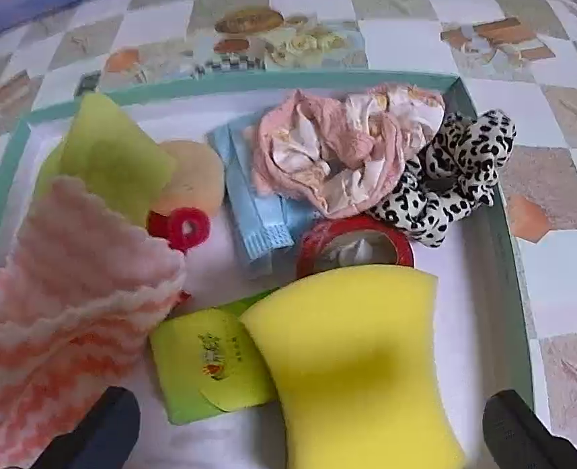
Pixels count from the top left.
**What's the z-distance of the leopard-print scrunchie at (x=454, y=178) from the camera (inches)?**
around 7.7 inches

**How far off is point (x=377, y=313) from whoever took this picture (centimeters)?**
around 14.6 centimeters

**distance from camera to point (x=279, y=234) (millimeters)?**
around 192 millimeters

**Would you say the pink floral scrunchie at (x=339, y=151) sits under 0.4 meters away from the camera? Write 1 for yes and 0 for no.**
1

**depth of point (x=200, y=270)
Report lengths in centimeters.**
around 21.2 centimeters

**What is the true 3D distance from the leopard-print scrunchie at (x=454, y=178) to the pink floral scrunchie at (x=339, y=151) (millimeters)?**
around 61 millimeters

